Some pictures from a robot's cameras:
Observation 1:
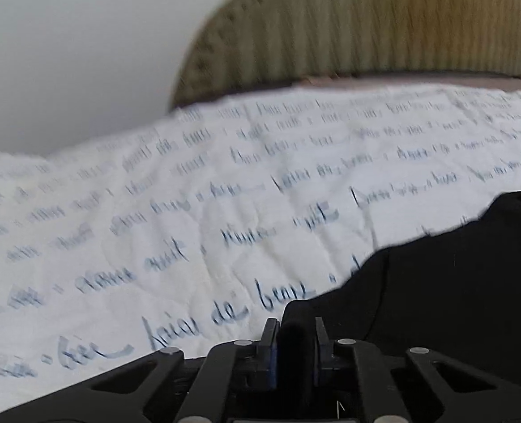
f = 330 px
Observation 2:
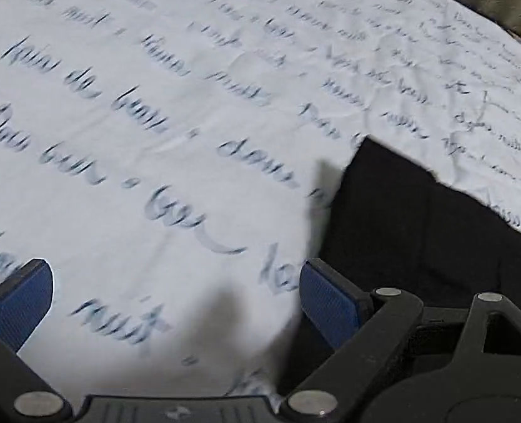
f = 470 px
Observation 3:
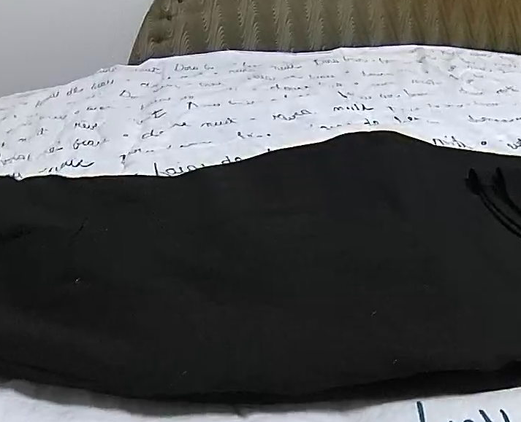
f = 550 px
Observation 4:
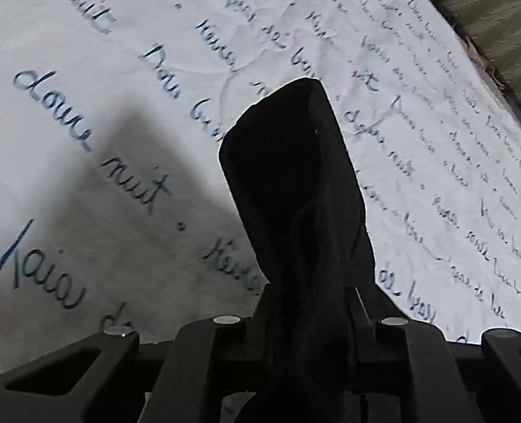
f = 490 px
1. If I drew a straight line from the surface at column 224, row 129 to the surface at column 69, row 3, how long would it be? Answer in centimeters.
11.5 cm
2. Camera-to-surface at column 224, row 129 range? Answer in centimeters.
28.5 cm
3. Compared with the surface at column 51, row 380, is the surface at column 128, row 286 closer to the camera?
No
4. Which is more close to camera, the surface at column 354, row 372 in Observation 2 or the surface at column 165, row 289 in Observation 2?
The surface at column 354, row 372 in Observation 2
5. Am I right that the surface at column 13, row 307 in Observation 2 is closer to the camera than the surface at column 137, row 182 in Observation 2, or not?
Yes
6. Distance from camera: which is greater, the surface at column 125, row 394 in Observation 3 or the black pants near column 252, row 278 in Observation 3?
The black pants near column 252, row 278 in Observation 3
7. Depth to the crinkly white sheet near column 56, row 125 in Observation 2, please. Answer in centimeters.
22.8 cm
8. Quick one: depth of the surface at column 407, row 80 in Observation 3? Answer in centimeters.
67.8 cm
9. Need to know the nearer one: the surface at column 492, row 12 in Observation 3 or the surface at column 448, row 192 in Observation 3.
The surface at column 448, row 192 in Observation 3
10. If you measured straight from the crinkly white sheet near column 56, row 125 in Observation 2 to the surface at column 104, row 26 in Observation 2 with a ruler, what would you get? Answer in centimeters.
11.8 cm
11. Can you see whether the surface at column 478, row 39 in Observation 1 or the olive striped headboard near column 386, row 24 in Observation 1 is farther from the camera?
The surface at column 478, row 39 in Observation 1
